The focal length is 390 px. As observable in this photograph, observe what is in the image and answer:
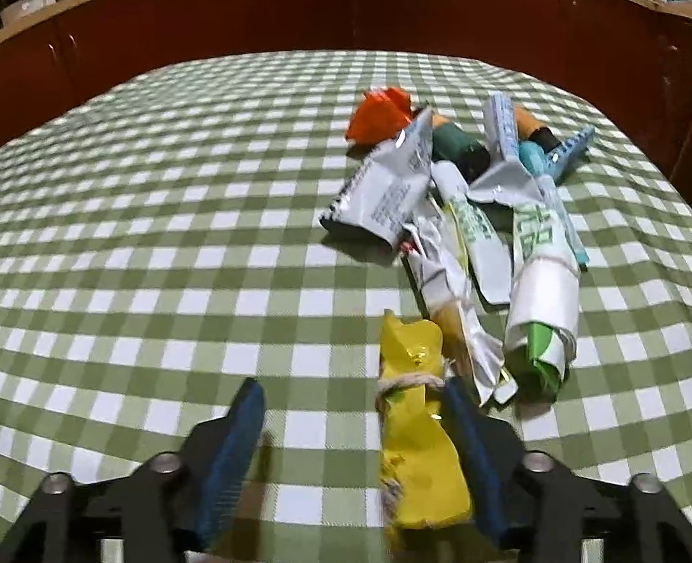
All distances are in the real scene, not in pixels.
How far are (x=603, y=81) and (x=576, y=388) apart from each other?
1762mm

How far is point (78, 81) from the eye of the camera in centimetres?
88.8

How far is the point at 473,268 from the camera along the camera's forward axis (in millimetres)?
178

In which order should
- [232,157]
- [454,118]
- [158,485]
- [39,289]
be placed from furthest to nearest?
[454,118] > [232,157] > [39,289] > [158,485]

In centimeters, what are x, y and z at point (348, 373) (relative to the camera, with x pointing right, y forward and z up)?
(0.1, 14.9, -3.5)

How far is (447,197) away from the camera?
0.663 ft

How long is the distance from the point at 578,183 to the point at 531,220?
95 mm

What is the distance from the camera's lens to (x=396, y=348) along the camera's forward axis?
13.3cm

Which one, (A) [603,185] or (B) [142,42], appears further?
(B) [142,42]

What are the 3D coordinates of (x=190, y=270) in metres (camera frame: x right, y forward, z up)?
(-0.079, 0.190, 0.006)

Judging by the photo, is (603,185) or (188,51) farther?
(188,51)

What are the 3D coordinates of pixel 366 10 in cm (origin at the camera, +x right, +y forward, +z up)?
(9.8, 168.2, 139.6)

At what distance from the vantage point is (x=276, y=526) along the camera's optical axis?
107 millimetres

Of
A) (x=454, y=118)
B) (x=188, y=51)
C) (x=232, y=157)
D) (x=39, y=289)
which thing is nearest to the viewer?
(x=39, y=289)

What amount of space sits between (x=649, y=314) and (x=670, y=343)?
1.9cm

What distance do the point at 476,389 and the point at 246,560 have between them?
9.8 centimetres

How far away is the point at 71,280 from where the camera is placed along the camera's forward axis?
190 millimetres

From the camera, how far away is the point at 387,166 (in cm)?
19.9

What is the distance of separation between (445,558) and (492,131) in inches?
8.79

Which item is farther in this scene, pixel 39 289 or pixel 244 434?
pixel 39 289

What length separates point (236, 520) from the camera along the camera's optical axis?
109 millimetres

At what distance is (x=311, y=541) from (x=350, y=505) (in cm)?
1.8

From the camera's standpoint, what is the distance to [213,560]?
9.8 cm
